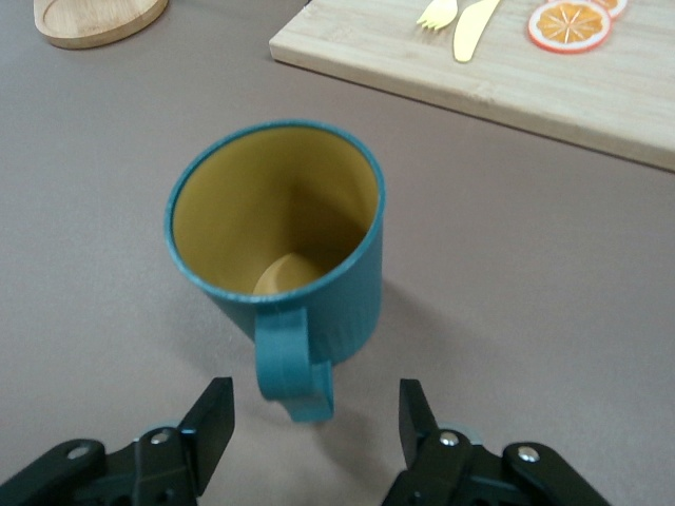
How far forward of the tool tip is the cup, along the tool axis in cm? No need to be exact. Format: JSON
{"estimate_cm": 6}

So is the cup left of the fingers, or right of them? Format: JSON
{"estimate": "left"}

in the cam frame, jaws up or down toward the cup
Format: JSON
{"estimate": "up"}

